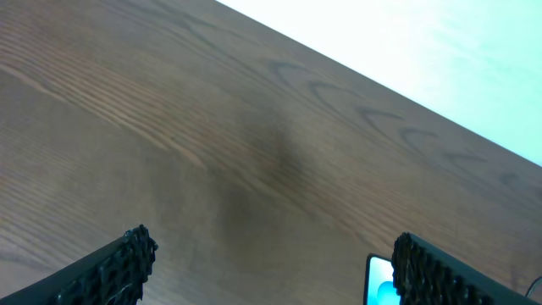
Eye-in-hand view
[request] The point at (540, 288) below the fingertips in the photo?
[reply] yes
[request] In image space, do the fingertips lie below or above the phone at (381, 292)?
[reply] above
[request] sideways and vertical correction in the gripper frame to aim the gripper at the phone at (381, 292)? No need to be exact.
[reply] right 15 centimetres and down 27 centimetres
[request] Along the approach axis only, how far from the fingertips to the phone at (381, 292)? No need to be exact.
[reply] 19 centimetres
